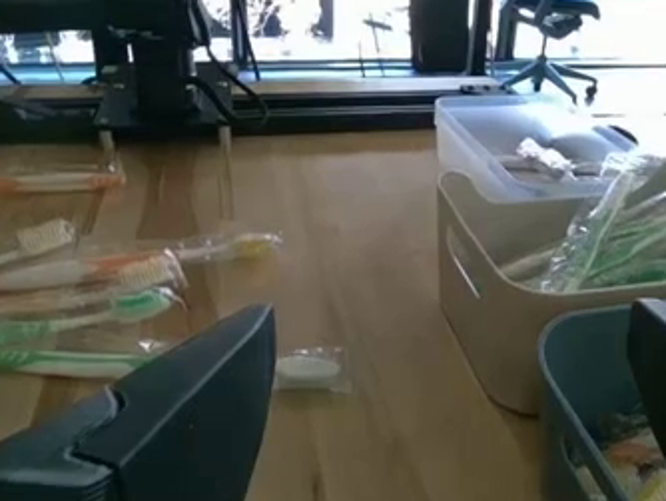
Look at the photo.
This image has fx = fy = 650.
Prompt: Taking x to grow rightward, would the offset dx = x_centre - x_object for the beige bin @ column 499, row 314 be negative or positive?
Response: Negative

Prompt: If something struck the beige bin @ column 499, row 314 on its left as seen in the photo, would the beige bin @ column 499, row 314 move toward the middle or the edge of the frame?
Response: The edge

